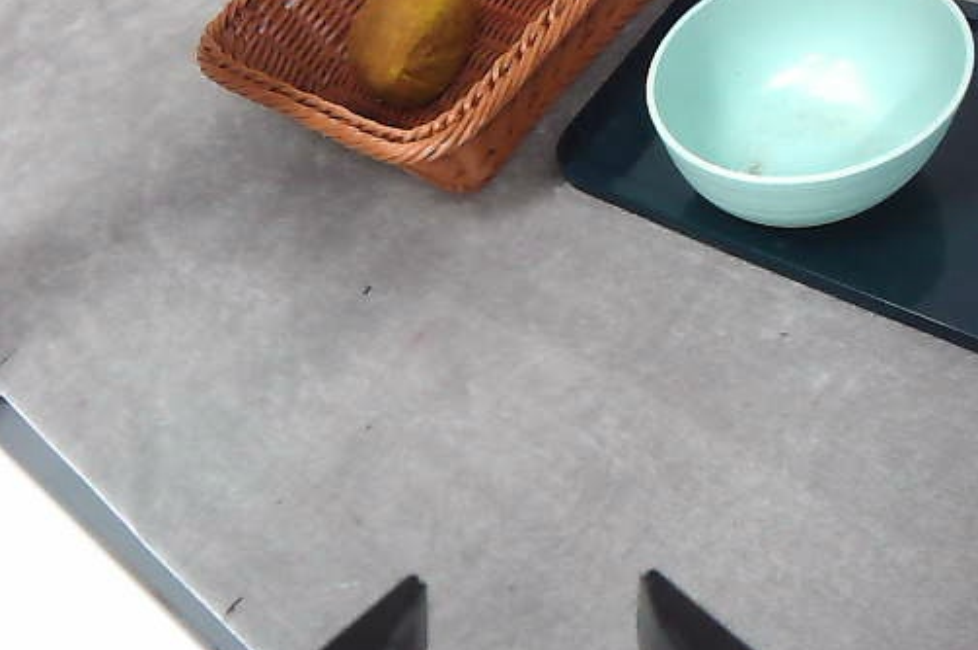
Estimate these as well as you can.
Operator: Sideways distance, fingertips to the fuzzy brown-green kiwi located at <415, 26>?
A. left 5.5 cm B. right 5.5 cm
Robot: A.
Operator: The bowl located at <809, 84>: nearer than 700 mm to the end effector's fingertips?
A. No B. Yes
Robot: B.
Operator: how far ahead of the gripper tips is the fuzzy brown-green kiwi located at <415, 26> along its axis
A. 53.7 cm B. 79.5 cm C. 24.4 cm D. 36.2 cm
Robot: D.
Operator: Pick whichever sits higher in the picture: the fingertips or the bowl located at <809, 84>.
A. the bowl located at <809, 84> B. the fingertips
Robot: A.
